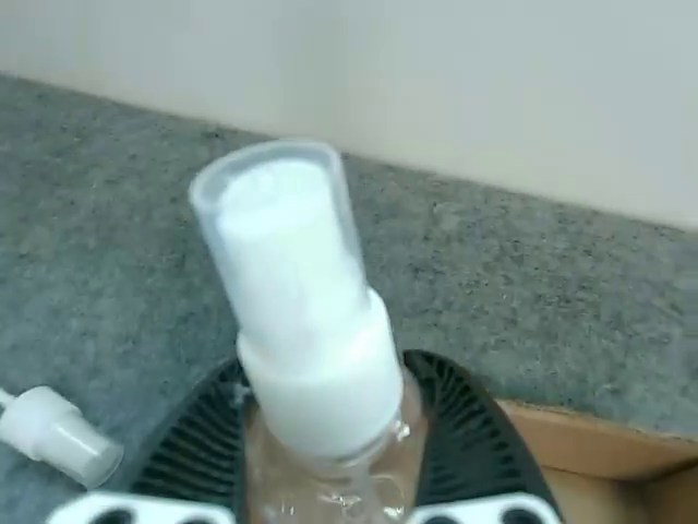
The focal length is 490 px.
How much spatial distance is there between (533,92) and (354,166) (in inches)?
3.98

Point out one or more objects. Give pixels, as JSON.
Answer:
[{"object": "clear bottle", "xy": [327, 480]}]

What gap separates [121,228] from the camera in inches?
10.16

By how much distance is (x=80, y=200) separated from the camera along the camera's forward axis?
0.270m

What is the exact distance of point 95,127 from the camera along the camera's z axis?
0.304 metres

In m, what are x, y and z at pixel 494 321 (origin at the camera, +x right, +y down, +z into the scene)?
(0.060, 0.027, 0.222)

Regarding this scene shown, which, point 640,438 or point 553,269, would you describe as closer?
point 640,438

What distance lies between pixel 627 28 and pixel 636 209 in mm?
97

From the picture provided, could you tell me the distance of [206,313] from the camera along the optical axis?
0.748ft

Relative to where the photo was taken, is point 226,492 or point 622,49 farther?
point 622,49

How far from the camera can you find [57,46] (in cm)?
30.8

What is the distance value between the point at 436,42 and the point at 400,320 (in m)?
0.131

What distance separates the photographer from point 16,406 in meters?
0.183

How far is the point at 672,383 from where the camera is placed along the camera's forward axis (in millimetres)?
205

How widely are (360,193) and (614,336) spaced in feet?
0.465

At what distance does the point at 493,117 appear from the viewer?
25.0 centimetres

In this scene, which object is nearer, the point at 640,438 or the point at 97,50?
the point at 640,438

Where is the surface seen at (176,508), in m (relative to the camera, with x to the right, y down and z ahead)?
(-0.028, 0.037, 0.075)
